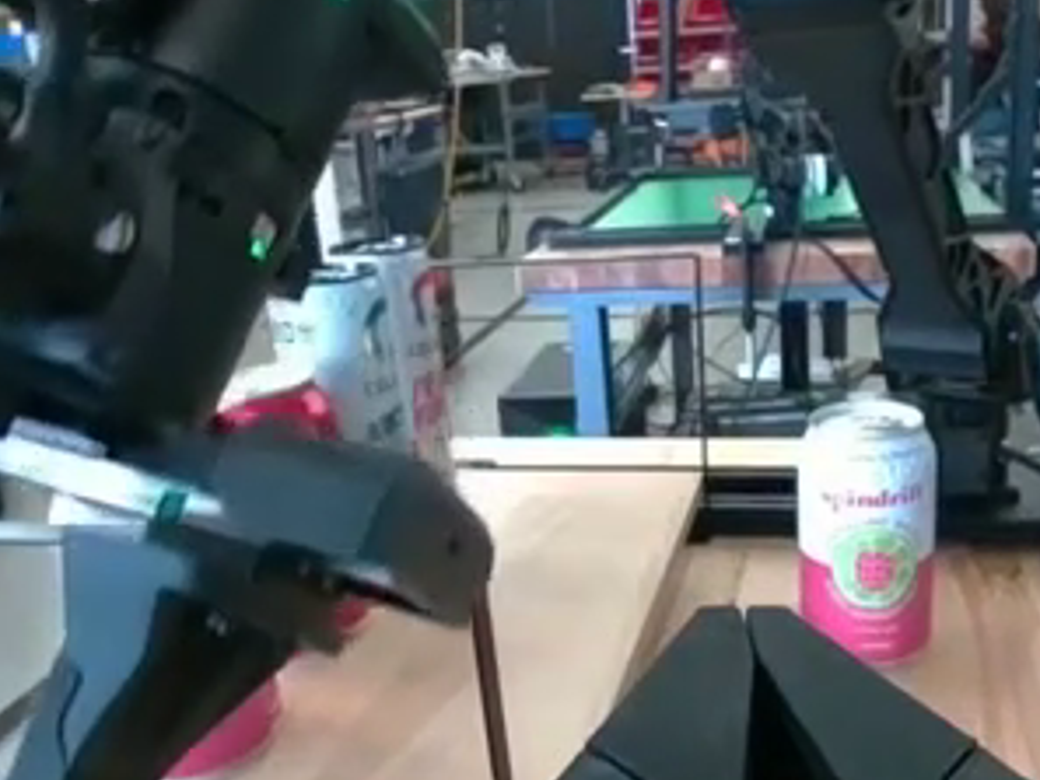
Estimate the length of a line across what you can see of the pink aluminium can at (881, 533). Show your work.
Actual size ~ 6.3 cm
Edges: (800, 533), (933, 533)
Size in the image = 933 - 800 = 133 px
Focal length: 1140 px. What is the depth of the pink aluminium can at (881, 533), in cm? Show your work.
Distance from the camera = focal length * actual size / size in the image = 1140 * 6.3 / 133 = 54.0 cm
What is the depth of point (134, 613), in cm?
18.5
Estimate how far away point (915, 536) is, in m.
0.537
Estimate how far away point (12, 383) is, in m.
0.196
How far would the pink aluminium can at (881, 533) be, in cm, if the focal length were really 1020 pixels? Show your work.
Distance from the camera = focal length * actual size / size in the image = 1020 * 6.3 / 133 = 48.3 cm
